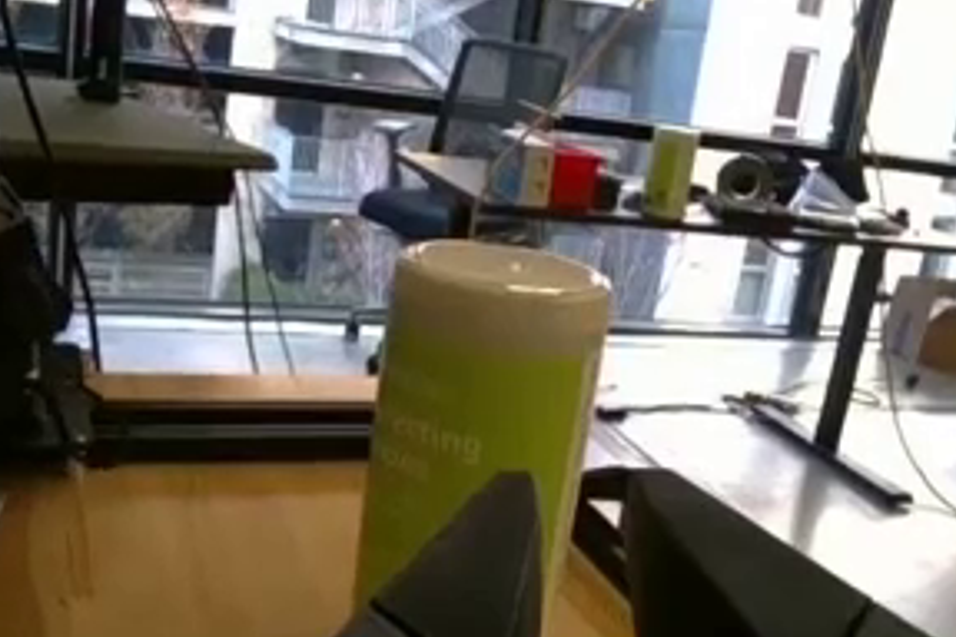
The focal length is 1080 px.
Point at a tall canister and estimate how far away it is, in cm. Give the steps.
Location: (476, 419)
Endpoints: (375, 417), (585, 448)
Apparent size = sqrt((585 - 375)^2 + (448 - 417)^2) = 212 px
Real size ≈ 10.1 cm
Depth = focal length * real size / apparent size = 1080 * 10.1 / 212 = 51.5 cm
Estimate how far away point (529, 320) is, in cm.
47.7
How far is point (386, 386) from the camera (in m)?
0.512
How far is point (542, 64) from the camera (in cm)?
353.2
